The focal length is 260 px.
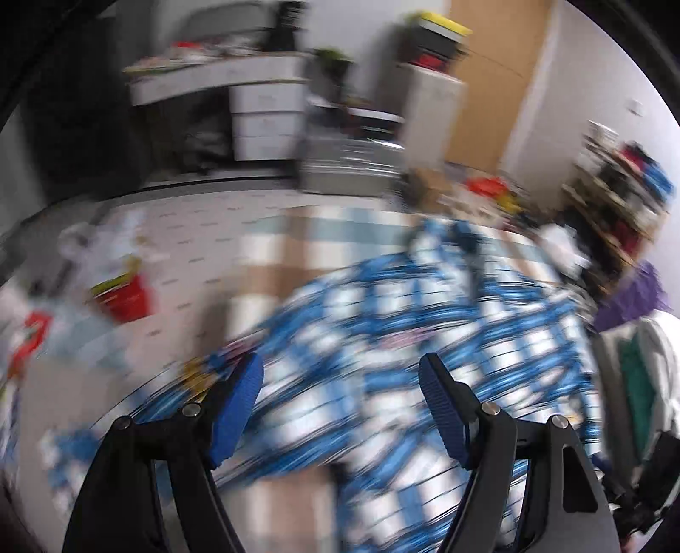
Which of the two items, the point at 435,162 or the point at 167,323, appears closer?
the point at 167,323

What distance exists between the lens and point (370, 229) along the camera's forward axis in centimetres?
43.9

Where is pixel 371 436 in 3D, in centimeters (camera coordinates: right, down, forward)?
(3.2, 14.9, 24.2)

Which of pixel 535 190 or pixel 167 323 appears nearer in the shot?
pixel 167 323

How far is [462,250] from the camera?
402mm

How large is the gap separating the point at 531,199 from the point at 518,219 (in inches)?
12.26

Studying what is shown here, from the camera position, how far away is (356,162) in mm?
1042

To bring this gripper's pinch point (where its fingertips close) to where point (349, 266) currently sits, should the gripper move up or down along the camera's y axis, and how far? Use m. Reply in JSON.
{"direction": "up", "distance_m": 0.070}

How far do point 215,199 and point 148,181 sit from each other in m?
0.601

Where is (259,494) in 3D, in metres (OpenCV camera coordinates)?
(-0.079, 0.195, 0.188)

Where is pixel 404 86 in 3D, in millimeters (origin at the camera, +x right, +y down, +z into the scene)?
(314, -1007, 985)

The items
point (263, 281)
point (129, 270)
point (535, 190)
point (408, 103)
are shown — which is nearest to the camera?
point (263, 281)

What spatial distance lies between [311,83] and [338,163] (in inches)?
25.15

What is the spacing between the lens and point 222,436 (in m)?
0.069

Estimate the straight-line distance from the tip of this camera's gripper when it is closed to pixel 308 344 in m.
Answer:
0.151

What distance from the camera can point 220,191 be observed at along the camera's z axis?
3.827 ft

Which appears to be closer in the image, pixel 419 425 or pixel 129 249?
pixel 419 425

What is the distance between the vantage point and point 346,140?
37.99 inches

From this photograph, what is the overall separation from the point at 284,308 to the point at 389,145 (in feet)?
3.246

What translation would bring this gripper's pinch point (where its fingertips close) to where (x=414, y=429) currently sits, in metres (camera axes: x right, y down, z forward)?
(0.078, 0.112, 0.115)

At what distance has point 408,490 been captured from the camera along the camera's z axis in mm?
212

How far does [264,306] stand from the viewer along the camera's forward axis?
323 mm

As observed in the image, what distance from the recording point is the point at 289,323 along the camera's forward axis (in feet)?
0.904

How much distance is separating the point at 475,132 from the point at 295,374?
6.972 ft

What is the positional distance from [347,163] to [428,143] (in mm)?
494

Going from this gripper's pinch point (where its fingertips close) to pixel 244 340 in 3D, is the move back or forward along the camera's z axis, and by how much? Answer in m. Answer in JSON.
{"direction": "forward", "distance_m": 0.122}

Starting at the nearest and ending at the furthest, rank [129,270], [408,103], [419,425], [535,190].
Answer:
[419,425]
[129,270]
[408,103]
[535,190]
